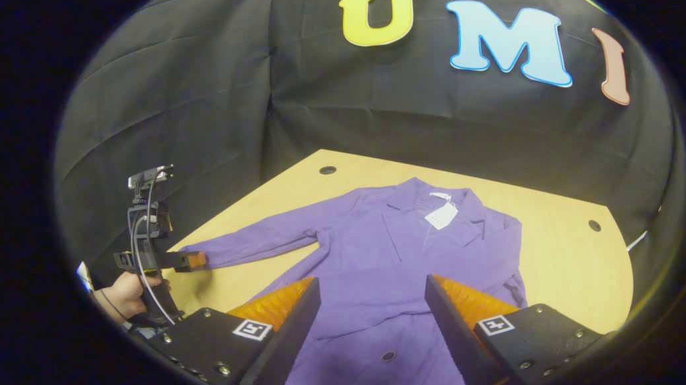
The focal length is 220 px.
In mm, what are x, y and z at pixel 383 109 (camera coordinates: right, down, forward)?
(116, -288, 591)

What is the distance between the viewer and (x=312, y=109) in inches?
29.21

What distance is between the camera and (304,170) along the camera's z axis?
0.65 meters

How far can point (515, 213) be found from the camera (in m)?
0.37

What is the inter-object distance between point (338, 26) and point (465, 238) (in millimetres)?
804

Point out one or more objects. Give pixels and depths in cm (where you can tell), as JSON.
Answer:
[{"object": "white tag", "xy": [442, 215], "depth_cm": 39.7}, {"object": "dark button", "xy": [388, 357]}, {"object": "light wooden tabletop", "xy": [562, 258]}, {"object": "black cloth wall", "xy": [224, 107], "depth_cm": 74.4}]

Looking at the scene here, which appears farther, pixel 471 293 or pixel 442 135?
pixel 442 135

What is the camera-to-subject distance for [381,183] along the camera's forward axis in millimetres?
540

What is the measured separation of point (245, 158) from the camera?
92.0 cm

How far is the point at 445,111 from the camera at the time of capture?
0.48 meters

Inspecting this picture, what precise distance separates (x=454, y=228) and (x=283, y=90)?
85.1cm

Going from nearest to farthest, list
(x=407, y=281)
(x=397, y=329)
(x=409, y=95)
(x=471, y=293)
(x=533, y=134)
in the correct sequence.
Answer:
(x=471, y=293), (x=397, y=329), (x=407, y=281), (x=533, y=134), (x=409, y=95)

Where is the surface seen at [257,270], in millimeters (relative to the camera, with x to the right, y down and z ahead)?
(-154, 156, 332)

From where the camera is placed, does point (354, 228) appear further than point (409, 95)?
No

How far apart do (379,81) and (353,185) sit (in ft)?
1.19

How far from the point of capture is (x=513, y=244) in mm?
273

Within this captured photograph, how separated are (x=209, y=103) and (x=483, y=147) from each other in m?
1.02

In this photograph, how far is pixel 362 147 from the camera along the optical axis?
702 mm
